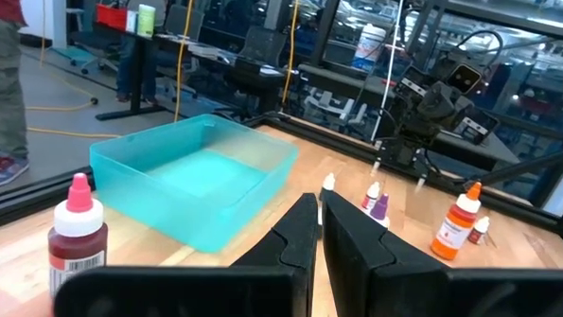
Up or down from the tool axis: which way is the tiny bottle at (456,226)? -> down
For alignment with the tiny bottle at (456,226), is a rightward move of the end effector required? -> yes
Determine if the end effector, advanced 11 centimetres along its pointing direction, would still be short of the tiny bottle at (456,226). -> yes
